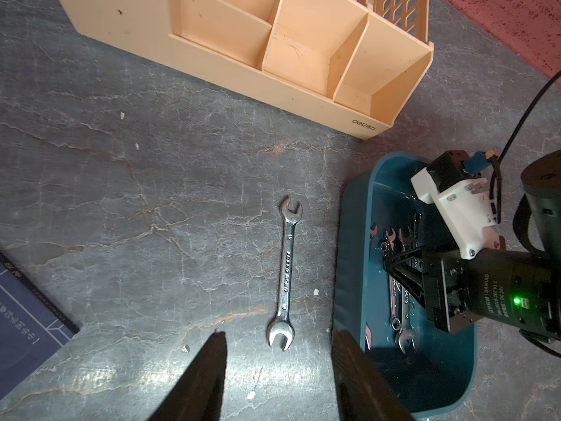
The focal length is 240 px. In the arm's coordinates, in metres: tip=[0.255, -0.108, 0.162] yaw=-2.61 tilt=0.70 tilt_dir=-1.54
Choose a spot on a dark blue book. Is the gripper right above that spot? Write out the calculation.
Dark blue book: pixel (7, 328)
Where the gripper would land: (222, 283)
Gap right in the image ~ -0.154 m
Gap up in the image ~ -0.019 m
Image right, in the arm's axes = (cos(yaw), sin(yaw)) = (cos(-2.61), sin(-2.61)) = (-0.862, -0.507)
Image up, in the arm's axes = (-sin(yaw), cos(yaw)) = (0.507, -0.862)
Move = gap right * image right + gap up * image up = -0.154 * (-0.862, -0.507) + (-0.019) * (0.507, -0.862) = (0.123, 0.094) m
Goal = tip + move = (0.255, -0.108) + (0.123, 0.094) = (0.378, -0.014) m
Length of the move = sqrt(0.123**2 + 0.094**2) = 0.155 m
Lined up (within 0.02 m)? 0.155 >= 0.02, so no
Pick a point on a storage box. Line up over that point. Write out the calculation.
Storage box: pixel (328, 60)
Where the gripper would land: (222, 283)
Gap right in the image ~ 0.106 m
Gap up in the image ~ 0.230 m
Image right, in the arm's axes = (cos(yaw), sin(yaw)) = (cos(-2.61), sin(-2.61)) = (-0.862, -0.507)
Image up, in the arm's axes = (-sin(yaw), cos(yaw)) = (0.507, -0.862)
Move = gap right * image right + gap up * image up = 0.106 * (-0.862, -0.507) + 0.230 * (0.507, -0.862) = (0.025, -0.252) m
Goal = tip + move = (0.255, -0.108) + (0.025, -0.252) = (0.280, -0.360) m
Length of the move = sqrt(0.025**2 + (-0.252)**2) = 0.253 m
Lined up to begin with (within 0.02 m)? 0.253 >= 0.02, so no
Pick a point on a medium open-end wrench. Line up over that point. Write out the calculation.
Medium open-end wrench: pixel (281, 326)
Where the gripper would land: (222, 283)
Gap right in the image ~ 0.060 m
Gap up in the image ~ -0.044 m
Image right, in the arm's axes = (cos(yaw), sin(yaw)) = (cos(-2.61), sin(-2.61)) = (-0.862, -0.507)
Image up, in the arm's axes = (-sin(yaw), cos(yaw)) = (0.507, -0.862)
Move = gap right * image right + gap up * image up = 0.060 * (-0.862, -0.507) + (-0.044) * (0.507, -0.862) = (-0.074, 0.008) m
Goal = tip + move = (0.255, -0.108) + (-0.074, 0.008) = (0.181, -0.100) m
Length of the move = sqrt((-0.074)**2 + 0.008**2) = 0.074 m
Lined up to begin with (within 0.02 m)? 0.074 >= 0.02, so no
